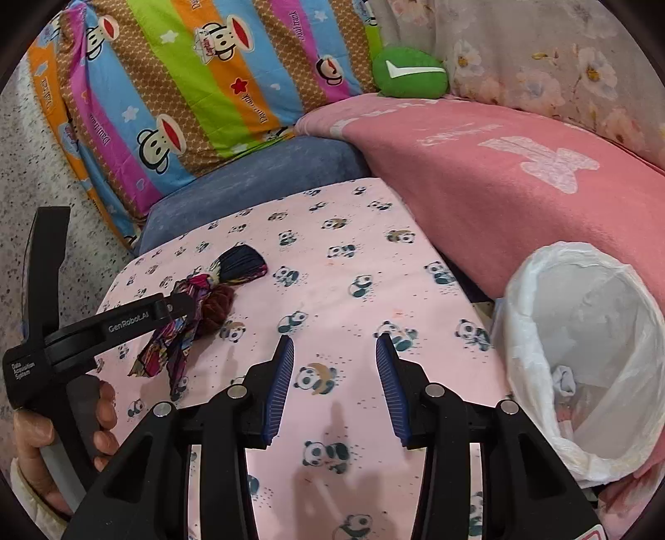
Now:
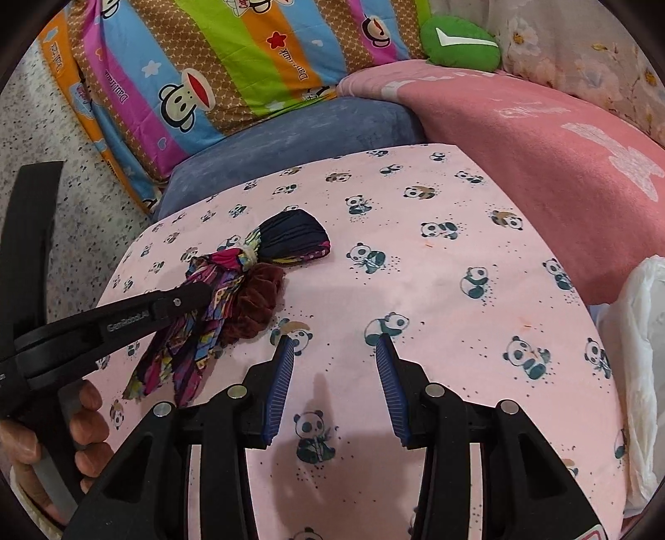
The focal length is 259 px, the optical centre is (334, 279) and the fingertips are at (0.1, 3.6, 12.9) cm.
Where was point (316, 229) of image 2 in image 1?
[257, 257]
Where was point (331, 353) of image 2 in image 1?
[256, 339]
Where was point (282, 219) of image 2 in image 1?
[234, 251]
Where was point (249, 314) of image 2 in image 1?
[209, 316]
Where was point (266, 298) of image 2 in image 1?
[222, 307]
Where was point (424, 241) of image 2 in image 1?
[329, 261]
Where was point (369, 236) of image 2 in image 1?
[291, 260]
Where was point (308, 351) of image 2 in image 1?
[242, 339]
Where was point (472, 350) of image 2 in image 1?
[349, 332]
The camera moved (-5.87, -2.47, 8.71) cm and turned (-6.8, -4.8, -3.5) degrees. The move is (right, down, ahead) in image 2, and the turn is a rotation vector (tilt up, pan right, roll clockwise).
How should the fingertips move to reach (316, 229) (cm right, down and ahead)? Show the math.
In image 1: (257, 257)
Lens distortion: too large to triangulate
Depth by eye ~ 21.9 cm
Right of the camera = (x - centre x) * depth / focal length = (316 - 334) * 21.9 / 259 = -1.5 cm
Down from the camera = (y - centre y) * depth / focal length = (229 - 279) * 21.9 / 259 = -4.2 cm
Offset = (right, down, depth) - fingertips = (-1.5, -4.2, 21.9) - (0.1, 3.6, 12.9) = (-1.6, -7.8, 9.0) cm
Between the fingers? no
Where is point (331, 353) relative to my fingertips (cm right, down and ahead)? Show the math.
In image 1: (256, 339)
Lens distortion: too large to triangulate
Depth by eye ~ 17.5 cm
Right of the camera = (x - centre x) * depth / focal length = (331 - 334) * 17.5 / 259 = -0.2 cm
Down from the camera = (y - centre y) * depth / focal length = (353 - 279) * 17.5 / 259 = 5.0 cm
Offset = (right, down, depth) - fingertips = (-0.2, 5.0, 17.5) - (0.1, 3.6, 12.9) = (-0.3, 1.4, 4.6) cm
Between the fingers? no
